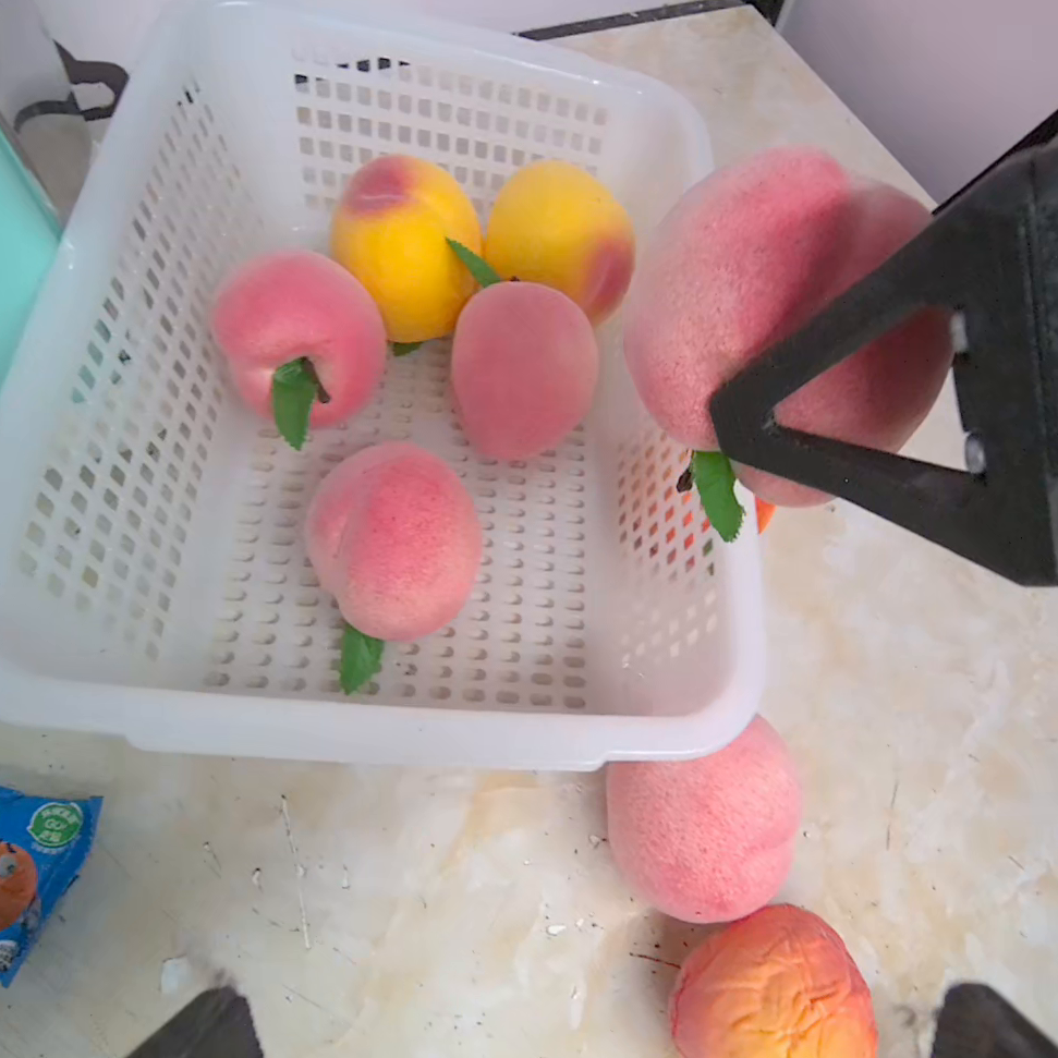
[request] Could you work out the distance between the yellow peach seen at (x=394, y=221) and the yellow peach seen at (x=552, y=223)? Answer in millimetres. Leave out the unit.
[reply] 76
